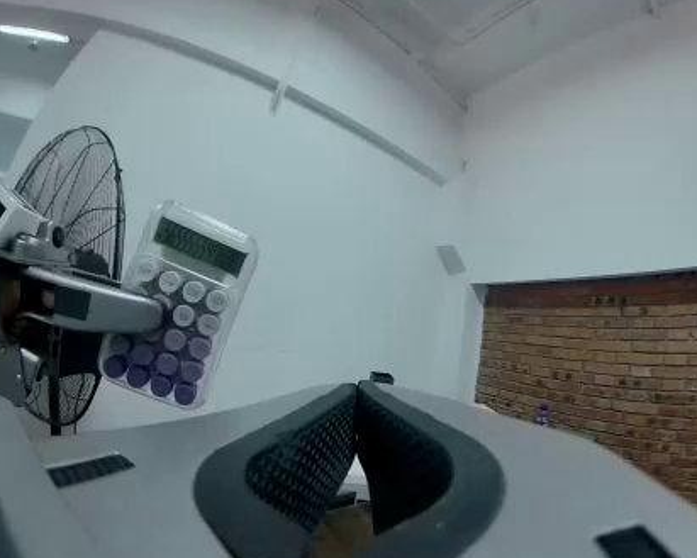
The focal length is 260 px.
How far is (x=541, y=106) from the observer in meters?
1.380

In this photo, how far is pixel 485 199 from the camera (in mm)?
1768

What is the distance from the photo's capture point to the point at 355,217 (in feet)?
4.776

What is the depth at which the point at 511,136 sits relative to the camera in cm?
160.4

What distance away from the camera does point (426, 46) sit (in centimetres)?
163.9

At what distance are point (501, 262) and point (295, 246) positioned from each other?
1.368 meters

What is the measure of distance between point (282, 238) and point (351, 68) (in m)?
1.269

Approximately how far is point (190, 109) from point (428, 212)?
1626 mm

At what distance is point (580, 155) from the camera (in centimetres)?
116.5

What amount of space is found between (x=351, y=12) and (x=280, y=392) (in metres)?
2.682

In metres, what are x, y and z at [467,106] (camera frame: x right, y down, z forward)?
(1.151, -1.650, 1.998)

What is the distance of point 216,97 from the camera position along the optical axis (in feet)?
3.373

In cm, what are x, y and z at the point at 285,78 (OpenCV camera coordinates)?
(-36.1, -110.9, 116.1)

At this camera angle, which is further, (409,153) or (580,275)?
(409,153)

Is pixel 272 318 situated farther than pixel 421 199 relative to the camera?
No

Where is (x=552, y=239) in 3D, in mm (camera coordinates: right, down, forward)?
(1265, -216, 1324)

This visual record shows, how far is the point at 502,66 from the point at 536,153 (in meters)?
0.956

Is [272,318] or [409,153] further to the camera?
[409,153]

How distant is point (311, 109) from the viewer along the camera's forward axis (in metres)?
1.308

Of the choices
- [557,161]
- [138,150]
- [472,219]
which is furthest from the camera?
[472,219]

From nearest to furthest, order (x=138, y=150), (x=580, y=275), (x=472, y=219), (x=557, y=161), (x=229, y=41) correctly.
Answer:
(x=138, y=150) < (x=229, y=41) < (x=580, y=275) < (x=557, y=161) < (x=472, y=219)

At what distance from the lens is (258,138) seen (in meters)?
1.156

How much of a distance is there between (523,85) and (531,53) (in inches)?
11.95
